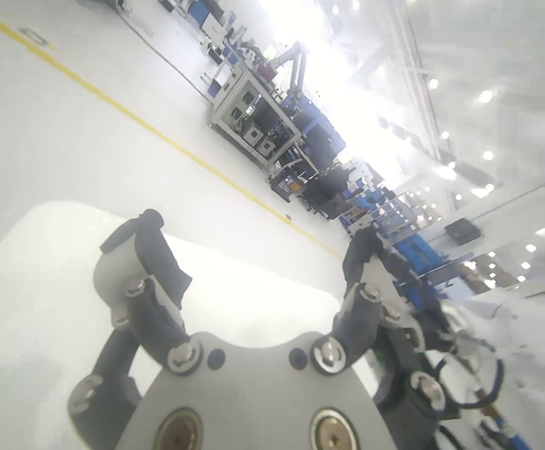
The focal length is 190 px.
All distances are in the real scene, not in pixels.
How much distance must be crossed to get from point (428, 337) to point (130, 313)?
35.8 centimetres

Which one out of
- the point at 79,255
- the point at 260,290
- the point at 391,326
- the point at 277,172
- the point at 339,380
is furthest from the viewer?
the point at 277,172

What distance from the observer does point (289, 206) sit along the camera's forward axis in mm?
3343

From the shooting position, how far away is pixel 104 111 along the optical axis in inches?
58.50

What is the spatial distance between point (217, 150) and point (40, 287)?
260.8 cm

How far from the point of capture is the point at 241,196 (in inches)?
91.56

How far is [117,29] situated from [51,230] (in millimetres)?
3765

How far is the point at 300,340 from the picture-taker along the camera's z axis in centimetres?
6.5

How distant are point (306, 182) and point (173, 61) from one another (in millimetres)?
3173

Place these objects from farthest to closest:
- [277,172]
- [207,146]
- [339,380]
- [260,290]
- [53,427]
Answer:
[277,172], [207,146], [260,290], [53,427], [339,380]

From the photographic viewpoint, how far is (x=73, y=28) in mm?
1825

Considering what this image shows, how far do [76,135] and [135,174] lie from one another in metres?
0.368

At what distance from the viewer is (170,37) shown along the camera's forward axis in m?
3.938

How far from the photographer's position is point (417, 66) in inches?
185.26

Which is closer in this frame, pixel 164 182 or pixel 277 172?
pixel 164 182

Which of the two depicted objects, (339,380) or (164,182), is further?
(164,182)

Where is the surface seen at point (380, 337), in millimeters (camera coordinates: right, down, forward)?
(50, 48, 80)

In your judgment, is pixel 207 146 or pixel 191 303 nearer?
pixel 191 303

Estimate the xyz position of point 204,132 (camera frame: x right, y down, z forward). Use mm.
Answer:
(-801, -1253, 2622)

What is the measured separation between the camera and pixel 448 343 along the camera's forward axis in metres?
0.249

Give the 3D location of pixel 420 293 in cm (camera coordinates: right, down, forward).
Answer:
(24.0, 10.6, 28.8)

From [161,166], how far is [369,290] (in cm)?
184.7

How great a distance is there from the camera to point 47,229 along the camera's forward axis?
0.912ft
